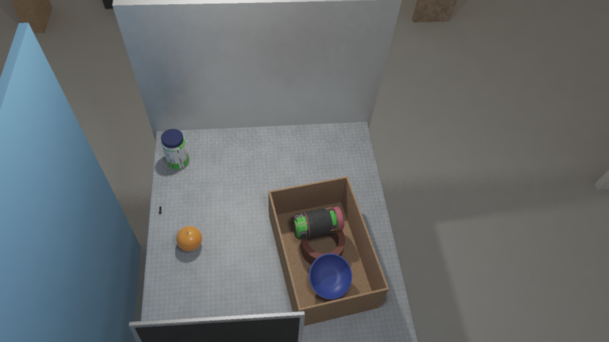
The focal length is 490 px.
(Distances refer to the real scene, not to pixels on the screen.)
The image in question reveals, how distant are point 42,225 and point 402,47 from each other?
2231 mm

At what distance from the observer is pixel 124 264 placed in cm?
176.4

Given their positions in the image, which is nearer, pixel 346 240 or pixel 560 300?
pixel 346 240

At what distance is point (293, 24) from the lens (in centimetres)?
114.5

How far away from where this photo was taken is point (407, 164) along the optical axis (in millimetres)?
2341

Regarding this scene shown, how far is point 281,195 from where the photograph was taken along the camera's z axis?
1196 millimetres

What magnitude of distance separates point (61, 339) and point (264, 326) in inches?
22.22

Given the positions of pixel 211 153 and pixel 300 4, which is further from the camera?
pixel 211 153

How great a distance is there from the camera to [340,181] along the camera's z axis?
3.987 ft

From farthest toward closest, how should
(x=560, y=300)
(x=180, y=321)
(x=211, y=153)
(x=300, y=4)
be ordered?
(x=560, y=300)
(x=211, y=153)
(x=300, y=4)
(x=180, y=321)

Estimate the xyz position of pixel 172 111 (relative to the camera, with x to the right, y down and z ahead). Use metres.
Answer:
(-0.362, -0.164, 1.348)

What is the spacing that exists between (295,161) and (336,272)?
0.360 meters

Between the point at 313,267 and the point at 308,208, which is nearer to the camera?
the point at 313,267

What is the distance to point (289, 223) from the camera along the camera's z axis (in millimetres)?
1259

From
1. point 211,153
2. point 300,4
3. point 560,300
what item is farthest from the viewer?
point 560,300

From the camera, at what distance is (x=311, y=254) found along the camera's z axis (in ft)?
3.808

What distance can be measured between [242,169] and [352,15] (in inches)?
19.80

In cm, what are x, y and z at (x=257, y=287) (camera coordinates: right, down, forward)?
(-11.2, 27.7, 116.1)

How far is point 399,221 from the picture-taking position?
2161 millimetres

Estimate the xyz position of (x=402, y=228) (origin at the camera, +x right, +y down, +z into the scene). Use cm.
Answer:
(42.7, 25.2, 214.2)

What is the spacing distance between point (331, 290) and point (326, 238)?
5.69 inches

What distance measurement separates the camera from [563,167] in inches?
93.83

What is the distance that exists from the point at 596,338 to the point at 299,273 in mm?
1423
